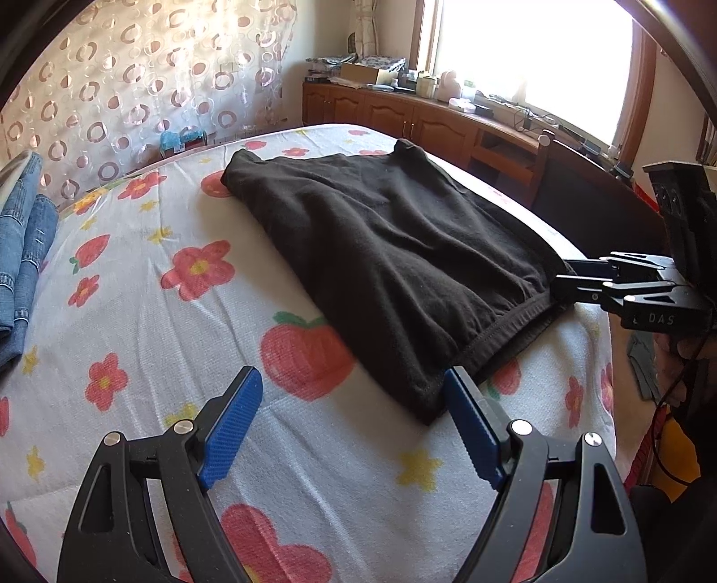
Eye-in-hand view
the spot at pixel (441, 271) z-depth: 16.5 centimetres
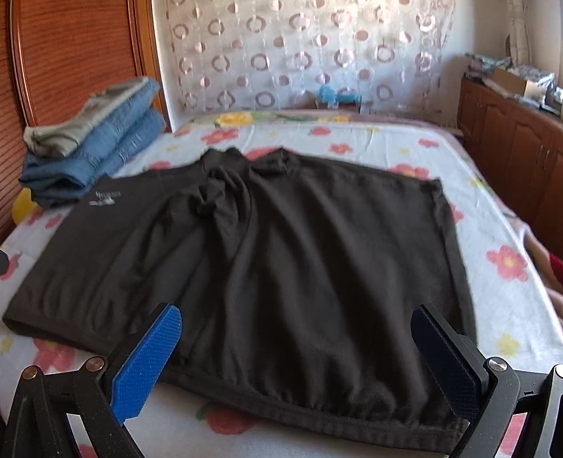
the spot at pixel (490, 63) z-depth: 130.5 centimetres
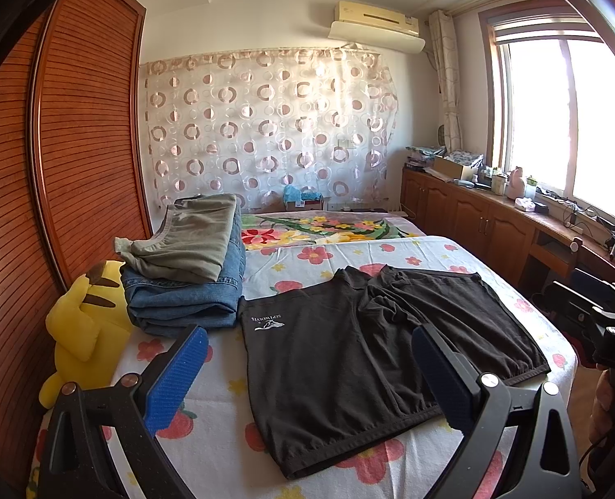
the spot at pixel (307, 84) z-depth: 178.1 centimetres
